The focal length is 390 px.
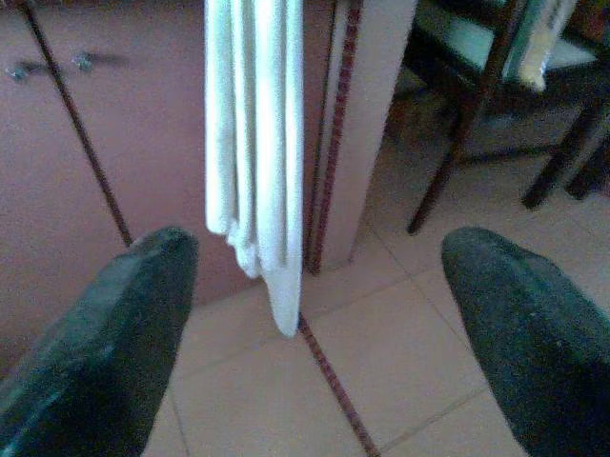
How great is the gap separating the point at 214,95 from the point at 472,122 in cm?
55.8

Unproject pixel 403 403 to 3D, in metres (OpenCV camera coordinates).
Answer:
(0.197, 0.359, 0.766)

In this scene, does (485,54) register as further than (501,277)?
Yes

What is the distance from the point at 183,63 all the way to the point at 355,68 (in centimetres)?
24.1

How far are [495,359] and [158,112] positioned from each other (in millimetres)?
499

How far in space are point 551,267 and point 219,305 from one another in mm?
875

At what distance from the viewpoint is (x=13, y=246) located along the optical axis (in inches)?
21.92

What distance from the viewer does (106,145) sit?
0.498 meters

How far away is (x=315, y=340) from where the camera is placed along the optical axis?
33.33 inches

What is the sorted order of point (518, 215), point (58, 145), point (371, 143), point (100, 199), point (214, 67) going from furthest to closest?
point (518, 215) > point (371, 143) > point (100, 199) > point (58, 145) > point (214, 67)

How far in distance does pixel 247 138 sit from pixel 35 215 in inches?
13.01

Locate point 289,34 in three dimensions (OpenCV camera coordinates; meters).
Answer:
(-0.015, -0.180, 0.364)

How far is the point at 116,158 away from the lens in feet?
1.700

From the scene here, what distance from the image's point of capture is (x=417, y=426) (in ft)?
2.424

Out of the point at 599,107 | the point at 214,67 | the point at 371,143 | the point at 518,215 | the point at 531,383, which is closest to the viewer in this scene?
the point at 531,383

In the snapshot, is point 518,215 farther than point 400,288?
Yes

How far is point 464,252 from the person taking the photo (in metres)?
0.089

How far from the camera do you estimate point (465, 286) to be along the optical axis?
3.49 inches

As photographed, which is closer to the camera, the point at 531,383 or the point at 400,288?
the point at 531,383

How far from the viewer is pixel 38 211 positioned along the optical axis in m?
0.532

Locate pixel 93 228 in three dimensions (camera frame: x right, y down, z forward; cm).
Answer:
(-32.7, 0.6, 59.2)

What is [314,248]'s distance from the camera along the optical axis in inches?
35.44

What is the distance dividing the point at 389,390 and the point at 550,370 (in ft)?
2.614
